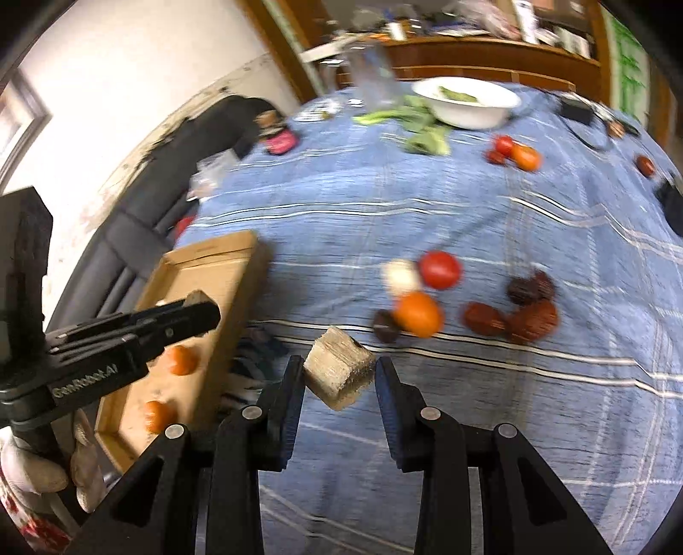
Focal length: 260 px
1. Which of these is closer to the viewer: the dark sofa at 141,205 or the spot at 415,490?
The spot at 415,490
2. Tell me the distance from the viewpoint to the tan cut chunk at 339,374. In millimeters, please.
104 millimeters
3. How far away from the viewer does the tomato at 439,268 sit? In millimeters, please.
180 millimeters
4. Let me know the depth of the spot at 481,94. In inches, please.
10.6 inches
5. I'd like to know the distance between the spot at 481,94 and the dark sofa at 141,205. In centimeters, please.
122.8 centimeters
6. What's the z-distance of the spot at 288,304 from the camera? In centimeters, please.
24.5 centimeters
